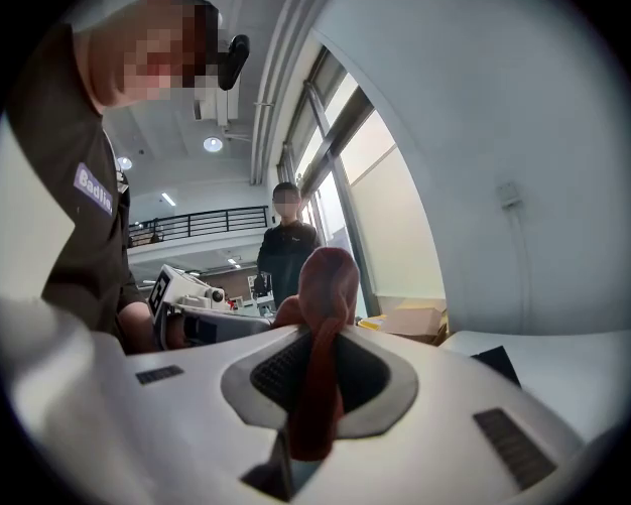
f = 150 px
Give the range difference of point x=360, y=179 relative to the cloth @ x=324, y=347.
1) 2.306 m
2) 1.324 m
2)
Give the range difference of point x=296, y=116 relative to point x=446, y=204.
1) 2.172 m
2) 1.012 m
1)
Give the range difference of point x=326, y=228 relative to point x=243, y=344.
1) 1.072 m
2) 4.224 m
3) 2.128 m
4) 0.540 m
3)
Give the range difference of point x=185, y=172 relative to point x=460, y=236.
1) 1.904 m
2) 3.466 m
2)
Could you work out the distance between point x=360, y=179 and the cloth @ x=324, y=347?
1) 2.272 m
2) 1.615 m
2)
